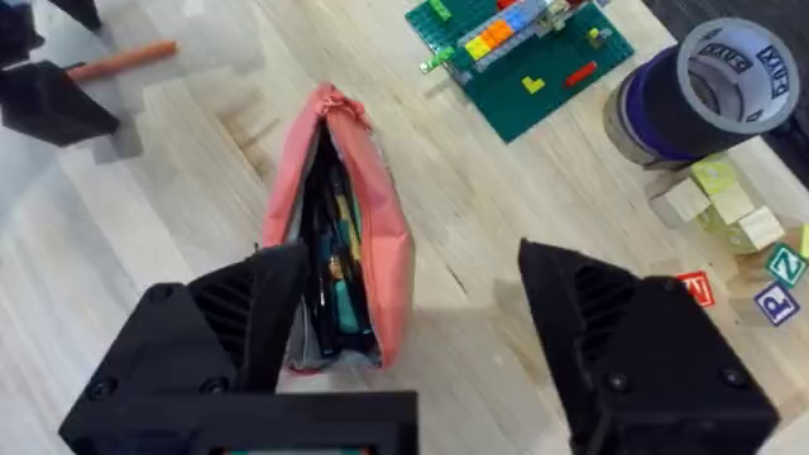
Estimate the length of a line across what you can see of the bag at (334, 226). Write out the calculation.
Actual size ≈ 20.0 cm
Endpoints: (311, 95), (359, 361)
Apparent size = √((359 − 311)² + (361 − 95)²) = 270 px
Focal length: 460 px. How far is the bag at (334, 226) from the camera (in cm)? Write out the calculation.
Depth = focal length × actual size ÷ apparent size = 460 × 20.0 ÷ 270 = 34.1 cm
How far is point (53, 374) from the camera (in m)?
0.381
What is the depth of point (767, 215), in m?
0.390
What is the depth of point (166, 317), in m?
0.130
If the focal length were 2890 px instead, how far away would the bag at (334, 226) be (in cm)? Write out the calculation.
Depth = focal length × actual size ÷ apparent size = 2890 × 20.0 ÷ 270 = 214.1 cm
